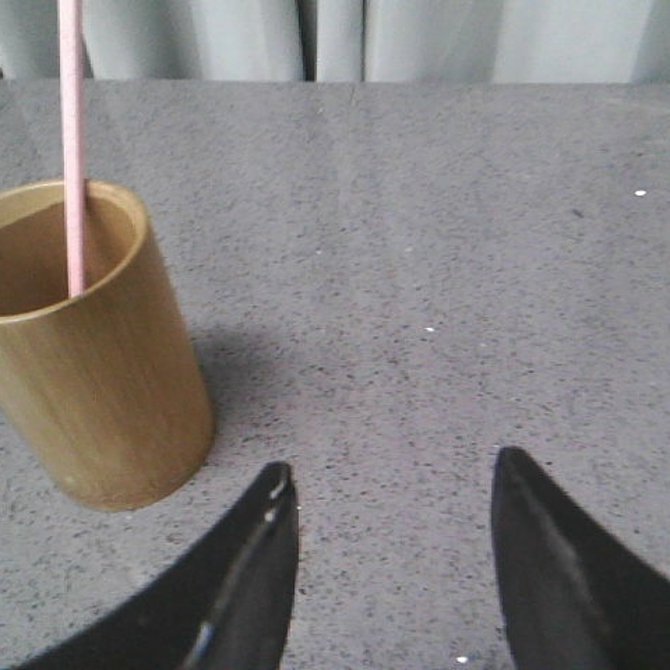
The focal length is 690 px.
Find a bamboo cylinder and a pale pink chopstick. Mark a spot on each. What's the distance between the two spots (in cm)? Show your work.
Bamboo cylinder: at (94, 376), depth: about 25.0 cm
Pale pink chopstick: at (73, 217), depth: about 27.4 cm
Gap in the image plane: about 6.4 cm
Depth gap = 27.4 - 25.0 = 2.4 cm
Distance = sqrt(gap in the image plane^2 + depth gap^2) = sqrt(6.4^2 + 2.4^2) = 6.8 cm
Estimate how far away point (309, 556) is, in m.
0.302
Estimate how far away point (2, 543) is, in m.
0.306
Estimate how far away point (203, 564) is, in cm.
8.0
